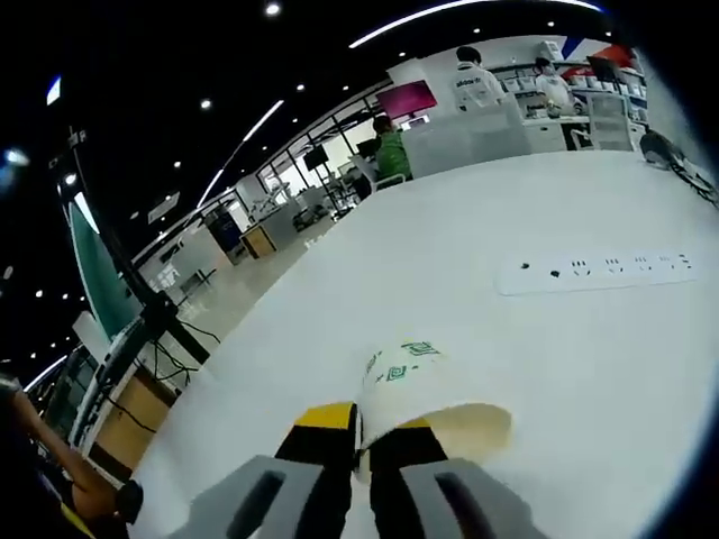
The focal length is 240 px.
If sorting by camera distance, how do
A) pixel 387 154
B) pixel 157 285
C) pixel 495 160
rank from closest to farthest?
1. pixel 495 160
2. pixel 387 154
3. pixel 157 285

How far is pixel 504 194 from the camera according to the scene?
356 millimetres

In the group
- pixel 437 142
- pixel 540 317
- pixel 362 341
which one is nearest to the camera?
pixel 540 317

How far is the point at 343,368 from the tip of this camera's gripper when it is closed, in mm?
97

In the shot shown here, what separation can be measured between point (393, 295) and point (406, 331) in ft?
0.210

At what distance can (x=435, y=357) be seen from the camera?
107 millimetres

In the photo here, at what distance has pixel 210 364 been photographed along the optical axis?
14.08 inches

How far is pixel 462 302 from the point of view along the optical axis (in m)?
0.213

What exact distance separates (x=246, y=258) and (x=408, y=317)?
232.26 inches

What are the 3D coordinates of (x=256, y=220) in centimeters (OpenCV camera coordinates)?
(-214.6, -141.1, 441.3)

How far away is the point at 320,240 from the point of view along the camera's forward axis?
63.5cm

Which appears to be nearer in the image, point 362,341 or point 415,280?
point 362,341

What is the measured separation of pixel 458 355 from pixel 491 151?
0.709 metres

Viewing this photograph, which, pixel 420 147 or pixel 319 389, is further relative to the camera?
pixel 420 147

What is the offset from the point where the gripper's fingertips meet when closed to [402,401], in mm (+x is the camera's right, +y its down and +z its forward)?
(5, -12, -45)

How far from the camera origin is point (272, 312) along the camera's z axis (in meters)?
0.401

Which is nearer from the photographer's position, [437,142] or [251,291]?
[437,142]

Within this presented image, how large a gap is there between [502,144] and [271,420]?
2.809 ft

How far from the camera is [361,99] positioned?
3.821 meters

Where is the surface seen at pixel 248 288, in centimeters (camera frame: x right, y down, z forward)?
(-172.1, -1.3, 336.3)

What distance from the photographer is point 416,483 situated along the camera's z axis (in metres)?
0.048

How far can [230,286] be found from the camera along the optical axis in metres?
4.093

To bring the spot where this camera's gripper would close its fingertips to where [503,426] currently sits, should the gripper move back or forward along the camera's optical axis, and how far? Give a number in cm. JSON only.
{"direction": "back", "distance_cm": 3.4}

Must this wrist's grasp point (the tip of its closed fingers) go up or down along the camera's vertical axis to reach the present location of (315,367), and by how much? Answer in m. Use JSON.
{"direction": "down", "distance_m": 0.028}

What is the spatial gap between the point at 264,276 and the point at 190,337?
3194 millimetres

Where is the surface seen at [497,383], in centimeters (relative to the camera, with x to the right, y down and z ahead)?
(9.3, 6.5, 13.3)

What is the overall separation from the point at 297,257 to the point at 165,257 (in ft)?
12.496
